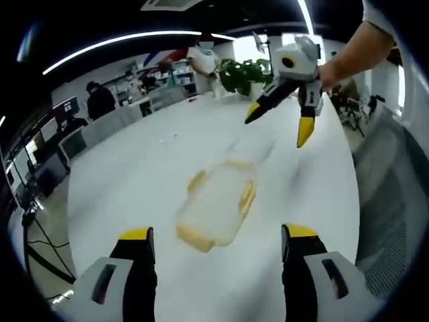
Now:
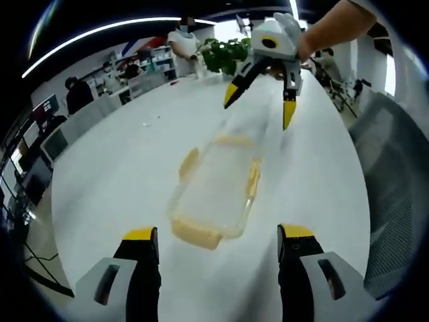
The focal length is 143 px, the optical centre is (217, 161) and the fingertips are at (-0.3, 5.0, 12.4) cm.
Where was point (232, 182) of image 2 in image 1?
[230, 200]
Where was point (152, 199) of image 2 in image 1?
[163, 208]
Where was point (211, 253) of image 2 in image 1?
[204, 256]
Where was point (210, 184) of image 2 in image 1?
[211, 200]
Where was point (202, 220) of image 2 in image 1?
[201, 229]
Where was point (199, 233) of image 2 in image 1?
[197, 239]
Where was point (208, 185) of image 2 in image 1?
[210, 201]
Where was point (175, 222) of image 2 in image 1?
[179, 229]
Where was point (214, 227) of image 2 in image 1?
[210, 235]
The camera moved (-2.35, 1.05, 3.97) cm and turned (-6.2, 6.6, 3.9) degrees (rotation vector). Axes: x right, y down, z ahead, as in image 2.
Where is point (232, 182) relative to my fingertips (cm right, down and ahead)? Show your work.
Same point in image 1: (230, 200)
Lens distortion: too large to triangulate
Estimated depth ≈ 21.2 cm
Right of the camera = (x − centre x) × depth ÷ focal length = (232 − 217) × 21.2 ÷ 143 = 2.2 cm
Down from the camera = (y − centre y) × depth ÷ focal length = (182 − 161) × 21.2 ÷ 143 = 3.1 cm
Offset = (right, down, depth) − fingertips = (2.2, 3.1, 21.2) − (-0.3, 5.0, 12.4) = (2.5, -1.9, 8.8) cm
Would the fingertips close on that exact spot? no
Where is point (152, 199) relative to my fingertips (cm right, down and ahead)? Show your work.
Same point in image 1: (163, 208)
Lens distortion: small
Corrected for the turn = (163, 208) rotated by (6.2, -6.6, -3.9) degrees = (148, 197)
Shift in x = 148 − 152 = -4 px, too small to triangulate
Estimated depth ≈ 20.2 cm
Right of the camera ≈ -10.3 cm
Down from the camera ≈ 6.0 cm
Offset = (right, down, depth) − fingertips = (-10.3, 6.0, 20.2) − (-0.3, 5.0, 12.4) = (-10.0, 1.0, 7.8) cm
Would the fingertips close on that exact spot? no
